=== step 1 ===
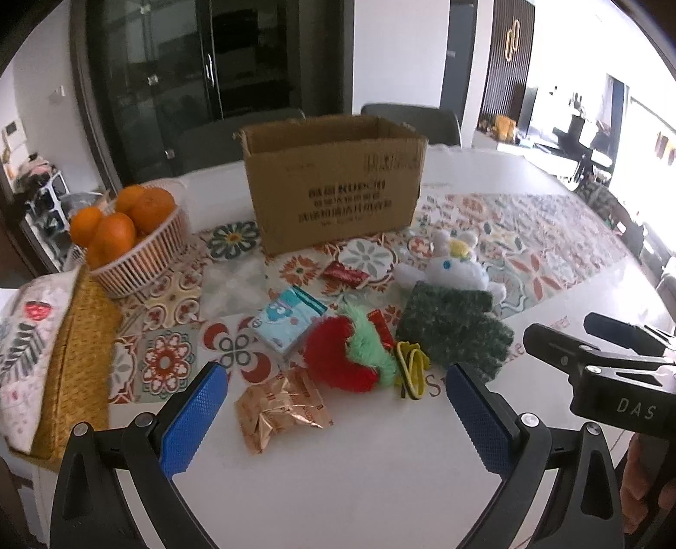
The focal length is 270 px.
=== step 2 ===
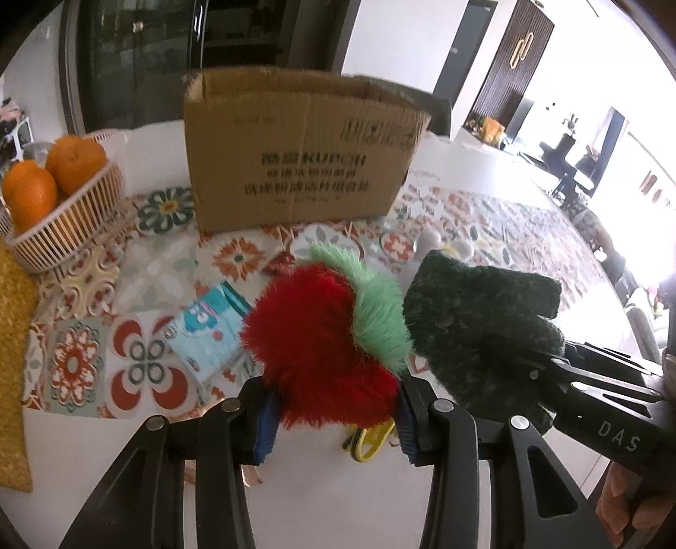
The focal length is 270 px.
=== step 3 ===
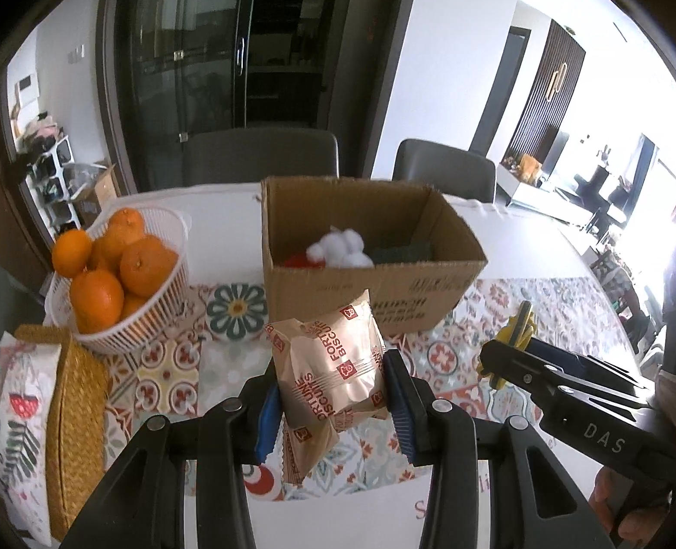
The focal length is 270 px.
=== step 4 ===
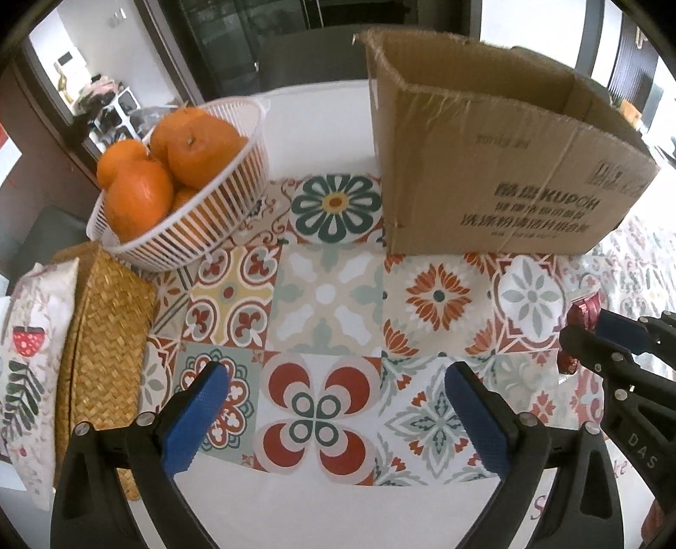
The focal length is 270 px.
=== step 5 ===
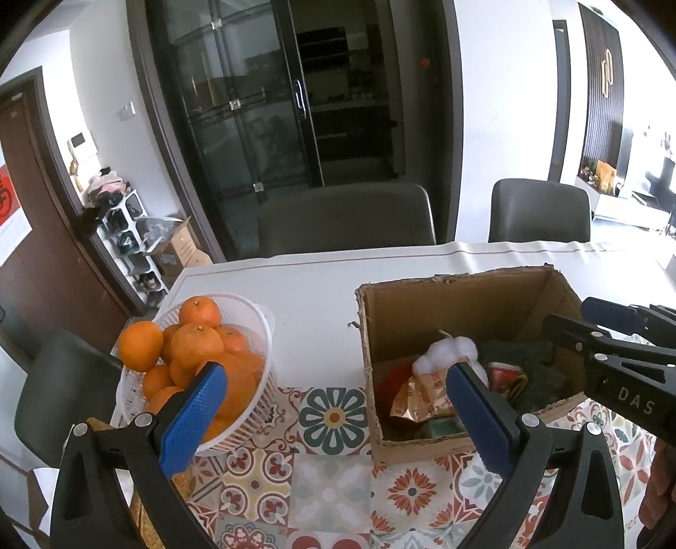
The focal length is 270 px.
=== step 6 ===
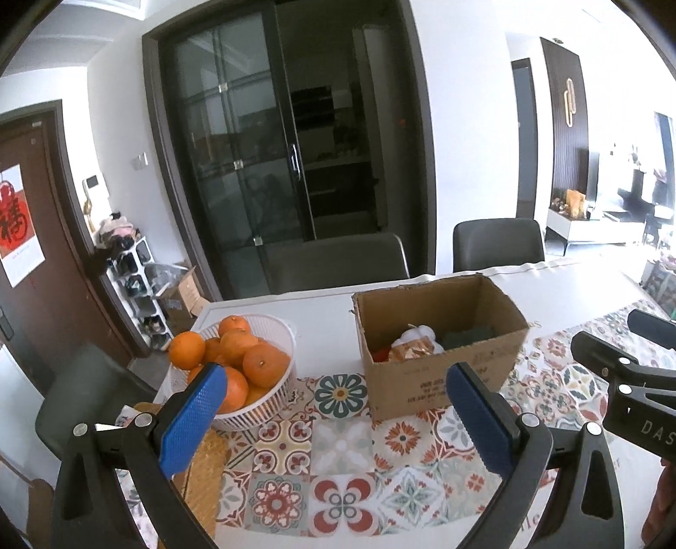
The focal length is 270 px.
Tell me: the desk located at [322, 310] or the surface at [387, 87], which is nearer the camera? The desk located at [322, 310]
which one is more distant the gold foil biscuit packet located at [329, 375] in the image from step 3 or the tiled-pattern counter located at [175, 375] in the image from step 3 The tiled-pattern counter
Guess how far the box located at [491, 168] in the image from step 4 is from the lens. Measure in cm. 12 centimetres
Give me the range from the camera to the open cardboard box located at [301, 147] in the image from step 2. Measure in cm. 22 centimetres
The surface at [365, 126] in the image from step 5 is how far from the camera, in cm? 143 centimetres
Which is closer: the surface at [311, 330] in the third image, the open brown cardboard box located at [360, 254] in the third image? The surface at [311, 330] in the third image
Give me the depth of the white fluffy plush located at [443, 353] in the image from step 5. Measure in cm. 25 centimetres
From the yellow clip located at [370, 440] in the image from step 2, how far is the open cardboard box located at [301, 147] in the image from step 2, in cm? 24 centimetres
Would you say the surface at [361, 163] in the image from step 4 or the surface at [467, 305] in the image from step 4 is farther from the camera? The surface at [361, 163] in the image from step 4
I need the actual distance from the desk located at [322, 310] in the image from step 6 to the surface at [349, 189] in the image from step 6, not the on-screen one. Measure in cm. 134 centimetres
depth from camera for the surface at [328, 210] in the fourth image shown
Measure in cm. 26 centimetres
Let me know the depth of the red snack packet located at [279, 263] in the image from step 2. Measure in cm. 24 centimetres
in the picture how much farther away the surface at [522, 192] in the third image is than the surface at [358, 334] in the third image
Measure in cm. 200 centimetres
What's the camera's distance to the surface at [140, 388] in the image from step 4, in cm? 20 centimetres
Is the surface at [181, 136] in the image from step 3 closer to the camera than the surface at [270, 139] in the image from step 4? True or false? False
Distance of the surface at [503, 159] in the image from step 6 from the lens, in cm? 126 centimetres
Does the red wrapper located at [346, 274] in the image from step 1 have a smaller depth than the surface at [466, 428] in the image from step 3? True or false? False
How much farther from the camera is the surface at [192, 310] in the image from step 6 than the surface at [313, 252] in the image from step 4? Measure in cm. 133 centimetres
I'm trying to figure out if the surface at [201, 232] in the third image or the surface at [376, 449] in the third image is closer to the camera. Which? The surface at [376, 449] in the third image
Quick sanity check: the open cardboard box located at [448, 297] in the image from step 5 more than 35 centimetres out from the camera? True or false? False
